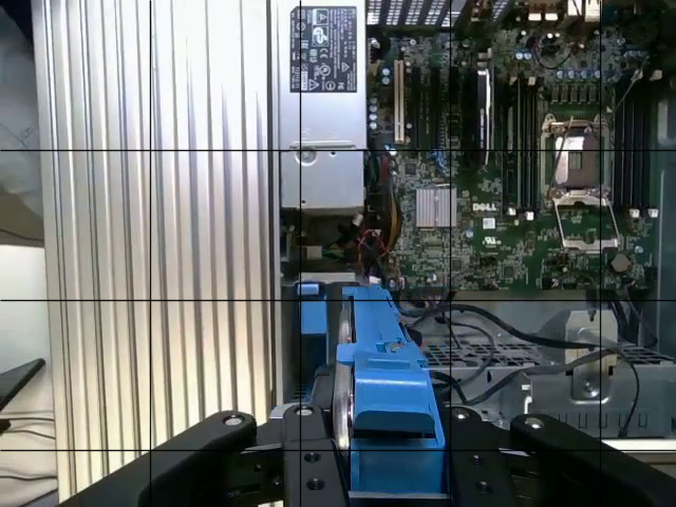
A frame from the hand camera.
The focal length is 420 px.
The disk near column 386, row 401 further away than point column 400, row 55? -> no
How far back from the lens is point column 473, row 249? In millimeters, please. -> approximately 470 millimetres
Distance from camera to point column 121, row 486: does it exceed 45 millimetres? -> yes
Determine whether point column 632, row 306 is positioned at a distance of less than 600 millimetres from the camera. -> yes
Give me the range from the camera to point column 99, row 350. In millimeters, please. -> approximately 505 millimetres
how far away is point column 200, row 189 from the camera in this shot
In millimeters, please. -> approximately 494 millimetres
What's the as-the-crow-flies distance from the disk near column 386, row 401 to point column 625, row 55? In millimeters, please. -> approximately 533 millimetres
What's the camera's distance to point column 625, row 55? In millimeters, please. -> approximately 456 millimetres
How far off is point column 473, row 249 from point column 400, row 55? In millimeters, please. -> approximately 231 millimetres
